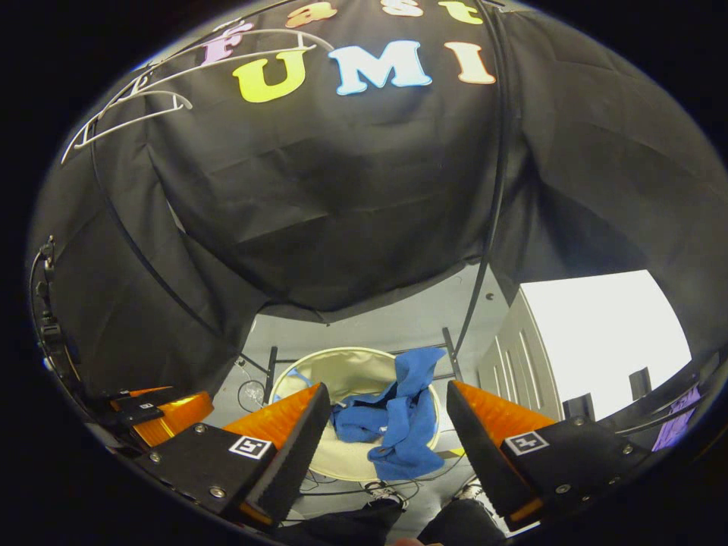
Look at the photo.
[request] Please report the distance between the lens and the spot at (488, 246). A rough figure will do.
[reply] 53 centimetres
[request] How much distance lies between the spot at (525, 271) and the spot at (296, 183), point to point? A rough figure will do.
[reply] 124 centimetres
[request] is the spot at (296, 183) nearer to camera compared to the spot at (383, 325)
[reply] yes
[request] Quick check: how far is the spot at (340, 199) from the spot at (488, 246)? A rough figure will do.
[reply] 66 centimetres
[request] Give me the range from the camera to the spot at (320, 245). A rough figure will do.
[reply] 110 centimetres
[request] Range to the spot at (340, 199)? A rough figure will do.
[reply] 97 centimetres
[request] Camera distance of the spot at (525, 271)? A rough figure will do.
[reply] 111 centimetres
